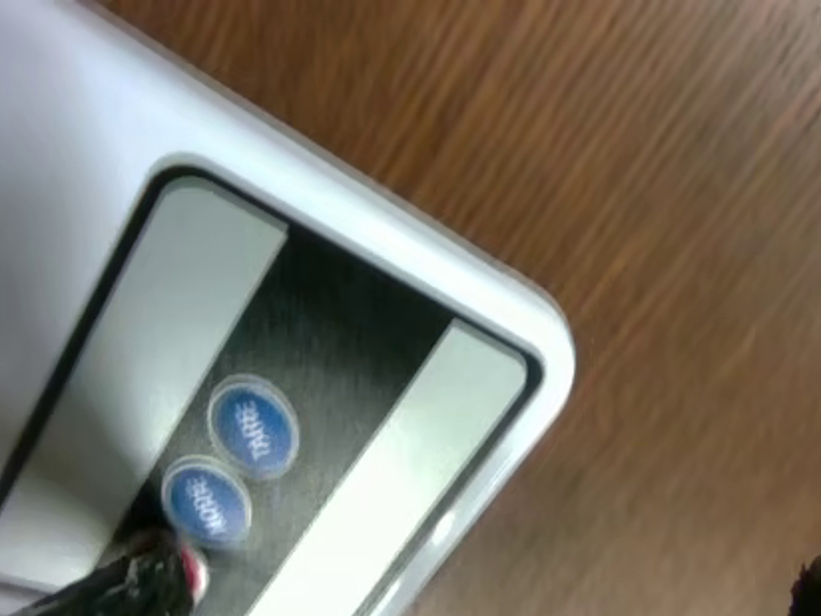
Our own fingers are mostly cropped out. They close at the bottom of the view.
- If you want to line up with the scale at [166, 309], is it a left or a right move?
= left
